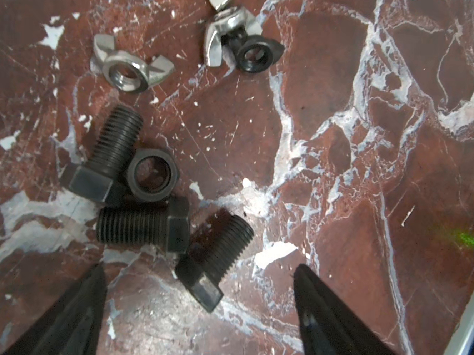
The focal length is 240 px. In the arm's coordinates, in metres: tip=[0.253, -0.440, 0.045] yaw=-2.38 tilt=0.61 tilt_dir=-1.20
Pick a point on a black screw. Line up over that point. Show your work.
Black screw: at (200, 274)
Where the gripper would land: (193, 268)
Gap right in the image ≈ 0.002 m
Gap up in the image ≈ -0.002 m
Image right, in the arm's axes = (cos(yaw), sin(yaw)) = (cos(-2.38), sin(-2.38)) = (-0.724, -0.690)
Image up, in the arm's axes = (-sin(yaw), cos(yaw)) = (0.690, -0.724)
Move = gap right * image right + gap up * image up = 0.002 * (-0.724, -0.690) + (-0.002) * (0.690, -0.724) = (-0.003, 0.000) m
Goal = tip + move = (0.253, -0.440) + (-0.003, 0.000) = (0.250, -0.440) m
Length of the move = sqrt((-0.003)^2 + 0.000^2) = 0.003 m
Already lined up (within 0.02 m)? 0.003 < 0.02, so yes
